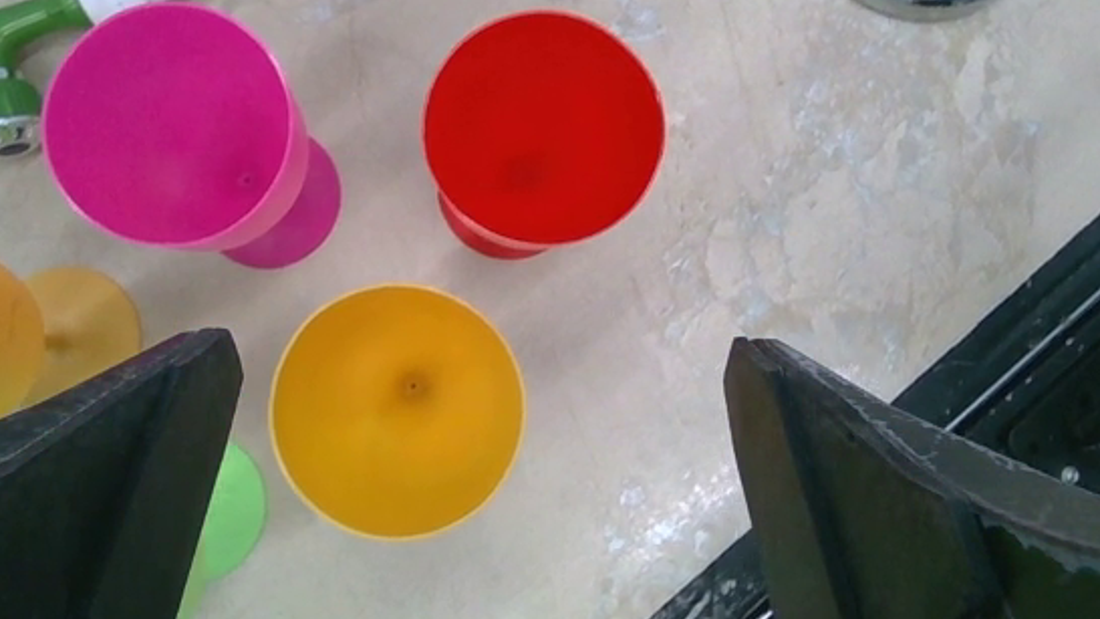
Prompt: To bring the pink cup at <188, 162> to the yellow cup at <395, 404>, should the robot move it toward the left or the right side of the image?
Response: Right

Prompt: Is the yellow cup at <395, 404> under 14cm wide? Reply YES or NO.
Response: YES

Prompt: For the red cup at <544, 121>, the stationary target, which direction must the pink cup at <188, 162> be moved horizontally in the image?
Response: Right

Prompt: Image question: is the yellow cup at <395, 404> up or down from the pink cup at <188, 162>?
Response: Down

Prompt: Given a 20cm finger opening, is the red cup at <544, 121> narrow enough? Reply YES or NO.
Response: YES

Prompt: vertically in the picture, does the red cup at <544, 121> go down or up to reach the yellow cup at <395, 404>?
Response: Down

